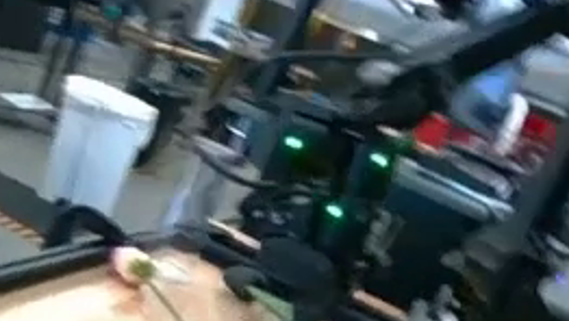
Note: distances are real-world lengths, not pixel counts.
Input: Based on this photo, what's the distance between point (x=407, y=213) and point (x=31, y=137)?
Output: about 3.74 meters
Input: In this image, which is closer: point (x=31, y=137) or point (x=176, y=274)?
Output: point (x=176, y=274)
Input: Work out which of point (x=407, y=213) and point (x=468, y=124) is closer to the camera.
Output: point (x=407, y=213)
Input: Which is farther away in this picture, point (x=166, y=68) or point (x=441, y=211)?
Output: point (x=166, y=68)
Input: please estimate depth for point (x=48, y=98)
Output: about 4.90 meters
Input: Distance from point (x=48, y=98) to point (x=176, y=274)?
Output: about 4.49 meters
